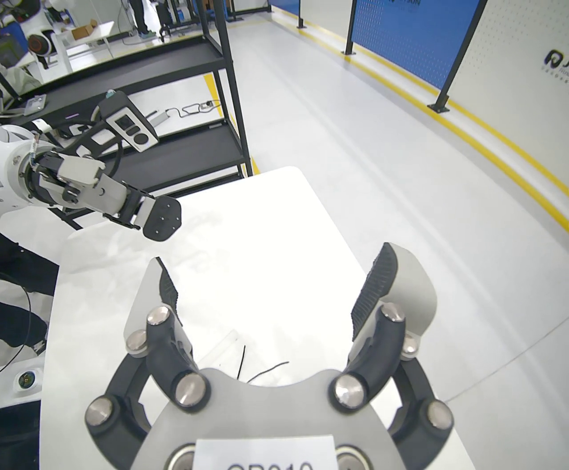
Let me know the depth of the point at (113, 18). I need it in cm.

It's roughly 246.6cm from the lens.

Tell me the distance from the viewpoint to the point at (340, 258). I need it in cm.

The camera is 39.8cm from the point at (340, 258).

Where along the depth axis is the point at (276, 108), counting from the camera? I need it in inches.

Roughly 61.6in from the viewpoint.

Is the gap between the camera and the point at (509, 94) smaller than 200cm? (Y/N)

Y

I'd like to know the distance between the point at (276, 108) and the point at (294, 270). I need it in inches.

About 60.0in, straight-line.

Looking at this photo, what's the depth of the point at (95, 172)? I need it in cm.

I'd say 16.2cm.

